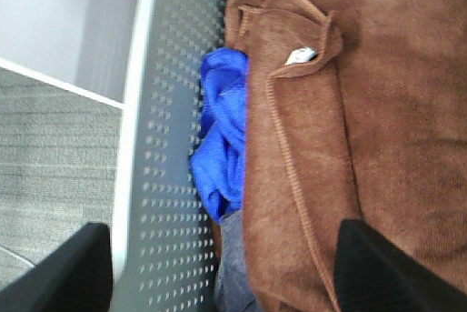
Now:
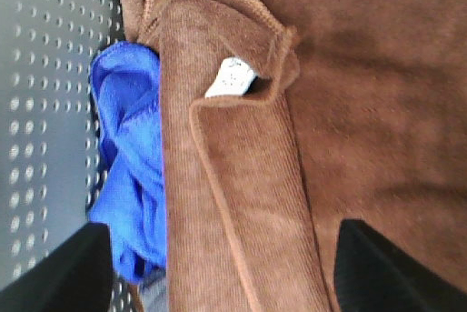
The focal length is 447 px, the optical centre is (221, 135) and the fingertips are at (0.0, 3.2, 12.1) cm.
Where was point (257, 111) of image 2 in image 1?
[314, 84]
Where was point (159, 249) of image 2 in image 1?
[237, 190]
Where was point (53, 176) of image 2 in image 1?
[171, 135]
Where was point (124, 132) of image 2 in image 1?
[220, 99]
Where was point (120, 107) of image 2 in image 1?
[218, 87]
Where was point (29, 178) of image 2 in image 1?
[158, 131]
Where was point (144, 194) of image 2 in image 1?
[230, 149]
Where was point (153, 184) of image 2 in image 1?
[237, 140]
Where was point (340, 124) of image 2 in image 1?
[377, 96]
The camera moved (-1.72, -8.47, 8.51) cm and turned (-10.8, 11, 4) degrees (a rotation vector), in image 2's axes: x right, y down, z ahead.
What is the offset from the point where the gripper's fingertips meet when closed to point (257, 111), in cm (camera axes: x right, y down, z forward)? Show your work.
In image 1: (314, 84)
Lens distortion: small
Corrected for the turn = (314, 84) rotated by (10.8, -11, -4) degrees = (222, -6)
Disparity in y = -6 - 111 = -117 px
Pixels from centre = -6 - 135 = -141 px
Depth = (focal length · move down - pixels from centre · move ahead) / disparity = (447 · (-8.47) - (-141) · 8.51) / (-117) = (-3786.09 - (-1199.91)) / (-117) = -2586.18 / (-117) = 22.1 cm
Right of the camera = (x - centre x) · depth / focal length = (257 - 221) · 22.1 / 447 = 1.8 cm
Down from the camera = (y - centre y) · depth / focal length = (111 - 135) · 22.1 / 447 = -1.2 cm
Offset = (right, down, depth) - fingertips = (1.8, -1.2, 22.1) - (0.0, 3.2, 12.1) = (1.8, -4.4, 10.0) cm
Would the fingertips close on that exact spot? no
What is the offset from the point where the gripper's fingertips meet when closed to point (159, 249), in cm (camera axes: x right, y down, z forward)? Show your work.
In image 1: (237, 190)
Lens distortion: small
Corrected for the turn = (237, 190) rotated by (10.8, -11, -4) degrees = (151, 107)
Disparity in y = 107 - 249 = -142 px
Pixels from centre = 107 - 135 = -28 px
Depth = (focal length · move down - pixels from centre · move ahead) / disparity = (447 · (-8.47) - (-28) · 8.51) / (-142) = (-3786.09 - (-238.28)) / (-142) = -3547.81 / (-142) = 25.0 cm
Right of the camera = (x - centre x) · depth / focal length = (159 - 221) · 25.0 / 447 = -3.5 cm
Down from the camera = (y - centre y) · depth / focal length = (249 - 135) · 25.0 / 447 = 6.4 cm
Offset = (right, down, depth) - fingertips = (-3.5, 6.4, 25.0) - (0.0, 3.2, 12.1) = (-3.5, 3.2, 12.9) cm
Would the fingertips close on that exact spot? no
